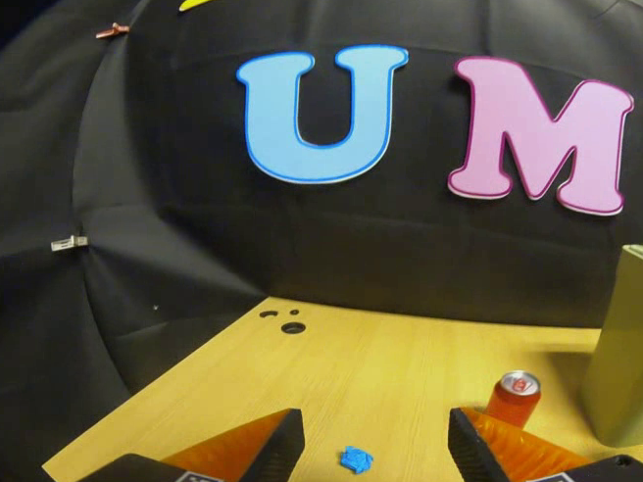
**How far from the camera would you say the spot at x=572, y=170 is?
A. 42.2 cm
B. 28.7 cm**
A

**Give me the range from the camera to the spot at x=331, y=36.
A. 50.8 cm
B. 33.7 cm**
A

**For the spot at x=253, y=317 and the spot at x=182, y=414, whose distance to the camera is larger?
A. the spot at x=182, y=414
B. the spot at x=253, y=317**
B

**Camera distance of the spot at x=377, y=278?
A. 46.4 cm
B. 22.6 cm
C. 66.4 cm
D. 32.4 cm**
C

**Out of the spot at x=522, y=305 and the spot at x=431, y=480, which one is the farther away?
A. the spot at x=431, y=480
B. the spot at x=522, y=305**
B

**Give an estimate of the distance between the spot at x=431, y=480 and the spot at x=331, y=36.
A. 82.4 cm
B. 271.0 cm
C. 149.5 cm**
A

